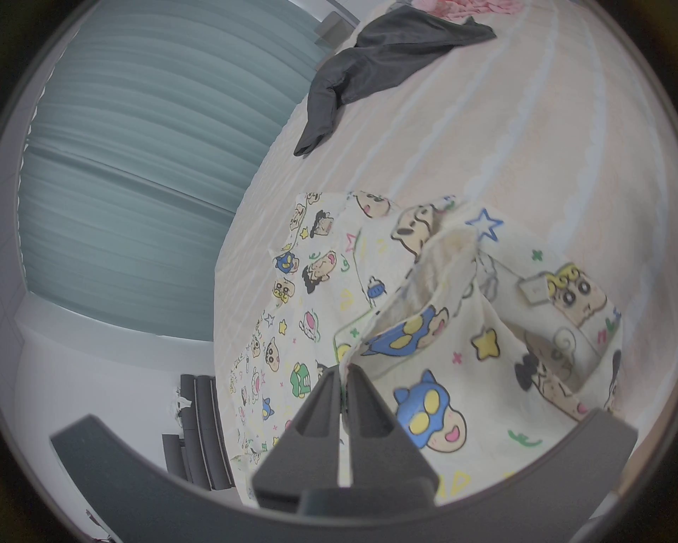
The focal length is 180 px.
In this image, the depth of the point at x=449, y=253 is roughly 4.1in.
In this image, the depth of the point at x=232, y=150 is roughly 41.2in.
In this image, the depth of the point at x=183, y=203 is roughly 42.4in.
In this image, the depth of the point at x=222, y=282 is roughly 31.4in.
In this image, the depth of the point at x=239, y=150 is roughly 42.2in.
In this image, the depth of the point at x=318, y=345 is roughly 7.7in.
